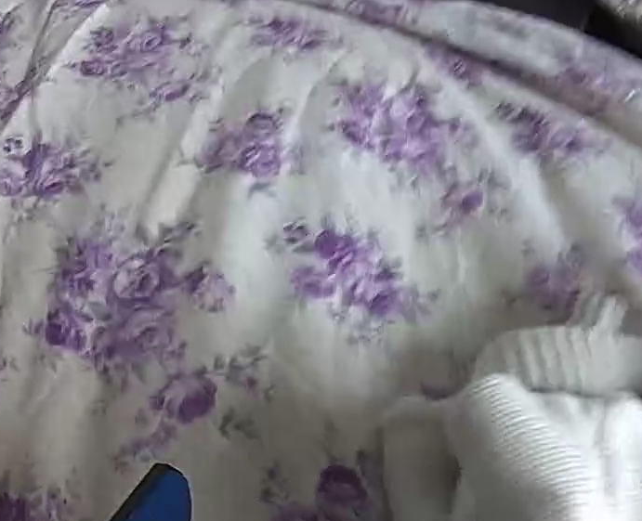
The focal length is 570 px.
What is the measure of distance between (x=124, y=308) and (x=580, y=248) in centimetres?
19.4

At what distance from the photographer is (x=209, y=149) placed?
0.813 ft

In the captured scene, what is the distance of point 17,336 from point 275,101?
15.9 cm

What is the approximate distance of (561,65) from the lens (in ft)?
0.987

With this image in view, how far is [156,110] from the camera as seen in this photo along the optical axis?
0.869ft

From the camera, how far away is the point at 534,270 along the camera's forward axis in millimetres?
233

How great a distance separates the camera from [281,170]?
24.3 cm

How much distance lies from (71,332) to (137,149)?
9.5cm

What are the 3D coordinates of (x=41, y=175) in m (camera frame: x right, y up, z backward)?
(-0.131, 0.041, -0.242)

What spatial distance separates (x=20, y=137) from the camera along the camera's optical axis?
0.842 ft

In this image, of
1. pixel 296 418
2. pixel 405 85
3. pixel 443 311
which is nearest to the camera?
pixel 296 418

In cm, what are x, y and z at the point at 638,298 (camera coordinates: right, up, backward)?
(14.2, -1.5, -22.7)

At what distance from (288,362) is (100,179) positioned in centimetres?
12.4

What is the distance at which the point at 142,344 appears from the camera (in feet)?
0.614

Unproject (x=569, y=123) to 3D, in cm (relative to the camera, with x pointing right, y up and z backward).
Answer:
(13.7, 8.0, -29.5)

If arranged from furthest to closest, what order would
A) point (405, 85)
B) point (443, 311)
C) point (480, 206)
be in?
1. point (405, 85)
2. point (480, 206)
3. point (443, 311)

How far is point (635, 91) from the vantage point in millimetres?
287

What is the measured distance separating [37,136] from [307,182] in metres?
0.142

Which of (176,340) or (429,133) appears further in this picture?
(429,133)

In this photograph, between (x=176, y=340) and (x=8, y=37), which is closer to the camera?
(x=176, y=340)

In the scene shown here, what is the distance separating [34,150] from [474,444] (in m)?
0.236

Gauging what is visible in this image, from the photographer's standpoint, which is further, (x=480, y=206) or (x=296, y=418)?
(x=480, y=206)

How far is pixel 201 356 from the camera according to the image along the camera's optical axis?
0.185 metres
